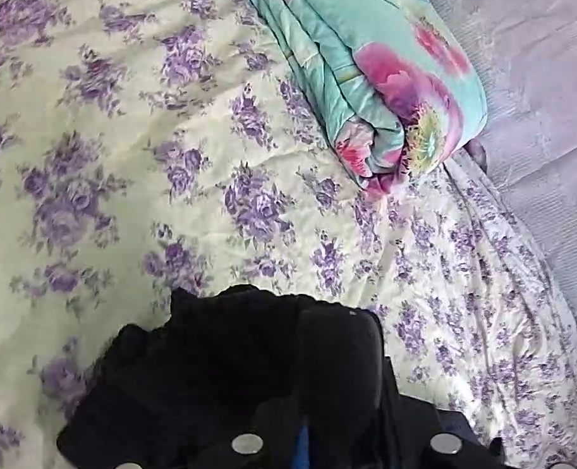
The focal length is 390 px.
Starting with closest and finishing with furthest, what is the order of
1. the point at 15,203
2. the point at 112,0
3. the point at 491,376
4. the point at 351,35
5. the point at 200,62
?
the point at 15,203, the point at 112,0, the point at 200,62, the point at 351,35, the point at 491,376

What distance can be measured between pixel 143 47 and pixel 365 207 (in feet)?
0.95

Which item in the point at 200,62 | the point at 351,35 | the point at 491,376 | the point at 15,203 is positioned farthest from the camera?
the point at 491,376

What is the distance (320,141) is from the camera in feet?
1.38

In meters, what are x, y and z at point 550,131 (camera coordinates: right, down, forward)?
(0.505, -0.222, 0.623)

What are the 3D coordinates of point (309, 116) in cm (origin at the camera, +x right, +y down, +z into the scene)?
(2.1, -13.2, 42.2)

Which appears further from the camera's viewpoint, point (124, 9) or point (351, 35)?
point (351, 35)

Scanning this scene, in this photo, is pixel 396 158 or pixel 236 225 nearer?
pixel 236 225

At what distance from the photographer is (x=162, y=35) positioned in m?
0.29

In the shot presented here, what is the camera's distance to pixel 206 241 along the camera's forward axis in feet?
0.91

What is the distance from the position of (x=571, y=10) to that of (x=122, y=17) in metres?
0.72

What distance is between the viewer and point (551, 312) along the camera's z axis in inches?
26.85

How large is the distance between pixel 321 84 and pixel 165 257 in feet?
0.90

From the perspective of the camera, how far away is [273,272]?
0.31 metres

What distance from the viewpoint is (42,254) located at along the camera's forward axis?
0.613 ft

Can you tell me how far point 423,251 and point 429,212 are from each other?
0.09 metres

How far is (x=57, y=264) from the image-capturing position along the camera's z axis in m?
0.19

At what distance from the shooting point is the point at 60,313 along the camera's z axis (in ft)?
0.61

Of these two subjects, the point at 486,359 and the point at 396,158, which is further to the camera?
the point at 486,359

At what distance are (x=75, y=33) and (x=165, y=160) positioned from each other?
12.9 cm

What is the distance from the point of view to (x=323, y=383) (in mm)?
96

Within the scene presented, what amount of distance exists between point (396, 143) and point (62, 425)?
15.36 inches

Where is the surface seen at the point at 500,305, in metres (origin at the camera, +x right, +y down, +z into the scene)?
(0.412, 0.134, 0.666)
